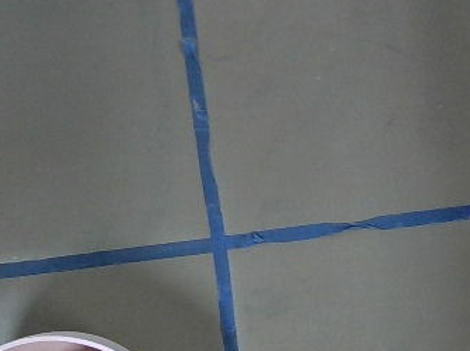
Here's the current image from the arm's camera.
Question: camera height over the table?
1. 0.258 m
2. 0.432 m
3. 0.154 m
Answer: 2

